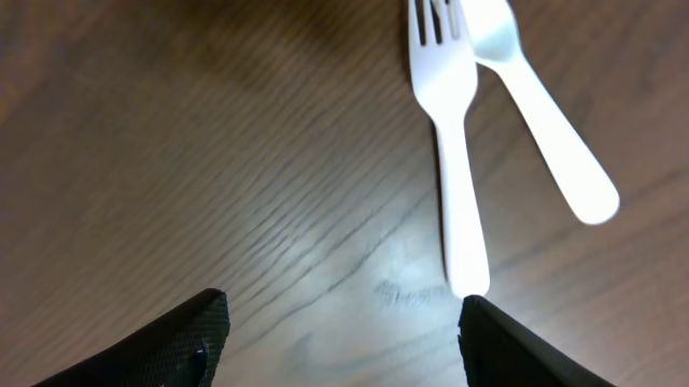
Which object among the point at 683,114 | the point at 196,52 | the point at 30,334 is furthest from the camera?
the point at 30,334

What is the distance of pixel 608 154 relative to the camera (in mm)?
176

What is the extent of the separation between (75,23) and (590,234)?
10.57 inches

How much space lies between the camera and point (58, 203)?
0.553 ft

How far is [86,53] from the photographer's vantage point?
14.6 cm

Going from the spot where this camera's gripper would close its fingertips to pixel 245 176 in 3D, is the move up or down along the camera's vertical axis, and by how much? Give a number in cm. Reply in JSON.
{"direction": "up", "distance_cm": 4.2}

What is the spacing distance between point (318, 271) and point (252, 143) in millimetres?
77

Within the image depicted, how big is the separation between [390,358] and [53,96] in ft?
0.730

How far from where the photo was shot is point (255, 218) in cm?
17.7

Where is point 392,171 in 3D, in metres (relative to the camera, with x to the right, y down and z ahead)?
(0.025, -0.010, 0.172)

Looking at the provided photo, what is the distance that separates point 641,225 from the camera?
191 mm

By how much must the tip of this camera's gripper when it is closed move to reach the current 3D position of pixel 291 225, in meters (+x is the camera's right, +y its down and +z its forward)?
(-0.026, -0.018, 0.085)

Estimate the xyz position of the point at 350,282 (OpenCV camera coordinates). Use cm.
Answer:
(0.5, 5.0, 19.4)

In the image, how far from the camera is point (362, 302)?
199mm

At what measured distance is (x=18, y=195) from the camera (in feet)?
0.544

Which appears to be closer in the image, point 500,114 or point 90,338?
point 500,114

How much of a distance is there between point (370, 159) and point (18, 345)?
223 mm

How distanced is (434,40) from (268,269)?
0.453 ft

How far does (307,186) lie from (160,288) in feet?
0.326

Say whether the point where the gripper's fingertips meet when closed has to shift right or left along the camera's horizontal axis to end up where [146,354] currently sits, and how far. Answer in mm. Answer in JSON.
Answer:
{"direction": "left", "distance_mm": 35}

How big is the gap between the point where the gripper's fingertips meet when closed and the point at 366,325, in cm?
11.9

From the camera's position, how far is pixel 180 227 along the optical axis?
6.94 inches

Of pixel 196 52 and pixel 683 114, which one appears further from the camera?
pixel 683 114

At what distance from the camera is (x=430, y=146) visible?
16.9cm

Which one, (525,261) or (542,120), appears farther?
(525,261)

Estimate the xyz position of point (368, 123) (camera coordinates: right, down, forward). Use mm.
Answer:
(13, -32, 163)

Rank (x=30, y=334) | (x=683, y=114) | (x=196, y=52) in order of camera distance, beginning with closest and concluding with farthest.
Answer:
1. (x=196, y=52)
2. (x=683, y=114)
3. (x=30, y=334)
